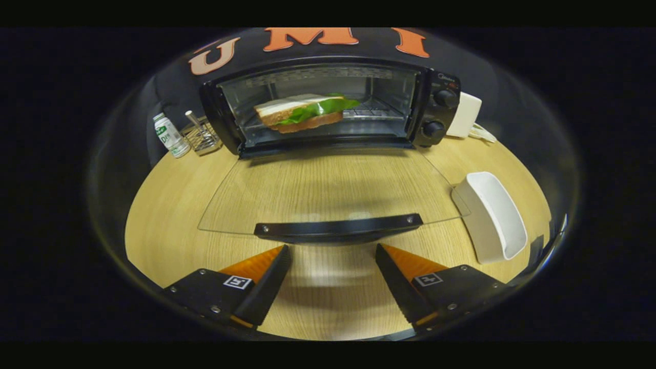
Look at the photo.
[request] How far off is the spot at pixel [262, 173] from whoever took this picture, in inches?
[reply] 10.8 in
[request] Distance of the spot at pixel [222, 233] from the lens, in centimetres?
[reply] 20.4 cm
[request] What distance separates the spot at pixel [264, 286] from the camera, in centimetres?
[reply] 9.0 cm
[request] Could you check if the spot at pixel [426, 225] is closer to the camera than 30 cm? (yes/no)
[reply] Yes
